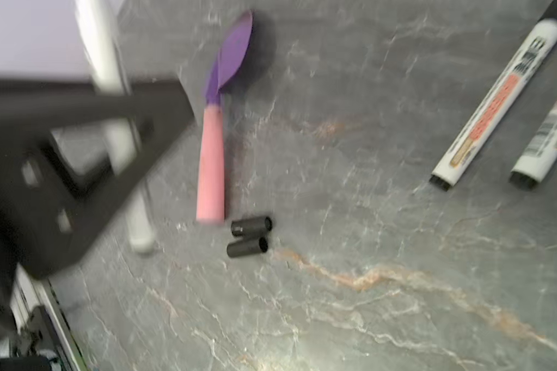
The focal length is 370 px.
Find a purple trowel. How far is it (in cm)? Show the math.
Location: (235, 46)
Endpoints: (204, 222), (233, 24)
Size in pixels = √((233 - 204)² + (222 - 24)²) = 200 px
True size ≈ 18.6 cm
Distance = focal length × true size / size in pixels = 370 × 18.6 / 200 = 34.4 cm
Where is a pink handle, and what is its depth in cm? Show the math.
Location: (209, 178)
Endpoints: (210, 105), (210, 223)
Size in pixels = 223 - 105 = 118 px
True size ≈ 10.3 cm
Distance = focal length × true size / size in pixels = 370 × 10.3 / 118 = 32.3 cm
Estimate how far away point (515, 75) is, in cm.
21.1
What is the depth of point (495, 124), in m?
0.217
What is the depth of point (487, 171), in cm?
21.7
